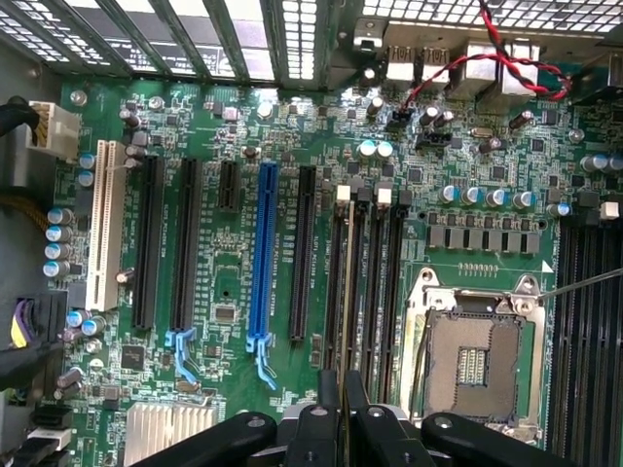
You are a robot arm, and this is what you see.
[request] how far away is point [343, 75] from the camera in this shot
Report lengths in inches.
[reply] The depth is 8.2 inches.
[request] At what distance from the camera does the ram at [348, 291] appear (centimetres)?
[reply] Somewhere near 20.5 centimetres.
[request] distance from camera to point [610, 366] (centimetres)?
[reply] The depth is 20.7 centimetres.
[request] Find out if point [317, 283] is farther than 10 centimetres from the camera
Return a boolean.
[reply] True
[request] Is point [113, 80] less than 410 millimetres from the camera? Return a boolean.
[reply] True
